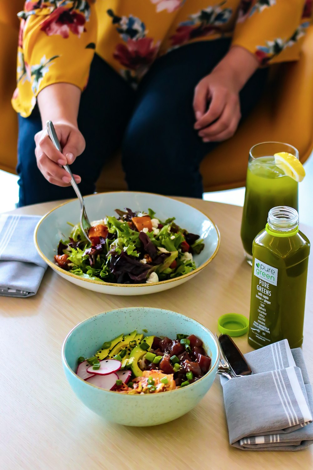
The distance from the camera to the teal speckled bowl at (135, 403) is 0.774 meters.
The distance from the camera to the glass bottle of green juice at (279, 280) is 0.871 meters.
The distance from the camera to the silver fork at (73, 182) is 1.101 meters.
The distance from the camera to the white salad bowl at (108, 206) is 1.228 meters.
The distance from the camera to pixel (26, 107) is 1.404 meters.
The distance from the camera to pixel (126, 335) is 0.899 meters.
